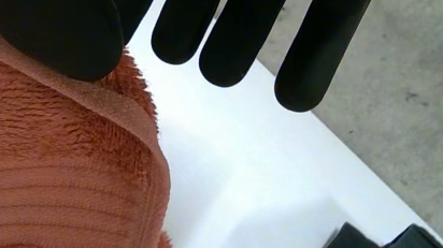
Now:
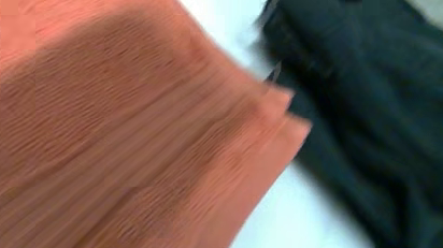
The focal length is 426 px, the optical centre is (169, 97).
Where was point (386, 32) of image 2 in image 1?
out of view
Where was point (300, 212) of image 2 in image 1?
out of view
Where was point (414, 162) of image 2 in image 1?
out of view
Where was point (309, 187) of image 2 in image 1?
out of view
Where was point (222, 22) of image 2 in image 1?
out of view
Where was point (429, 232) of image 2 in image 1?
out of view
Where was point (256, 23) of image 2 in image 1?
out of view
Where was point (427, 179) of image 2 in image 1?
out of view
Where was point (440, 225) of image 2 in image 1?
out of view
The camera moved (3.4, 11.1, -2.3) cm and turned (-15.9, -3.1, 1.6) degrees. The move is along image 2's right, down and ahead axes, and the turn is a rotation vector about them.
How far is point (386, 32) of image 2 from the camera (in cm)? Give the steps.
Match in image 1: out of view, so can't triangulate
Depth ≈ 32.1 cm
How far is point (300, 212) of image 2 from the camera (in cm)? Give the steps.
Match in image 1: out of view, so can't triangulate
Depth ≈ 23.9 cm
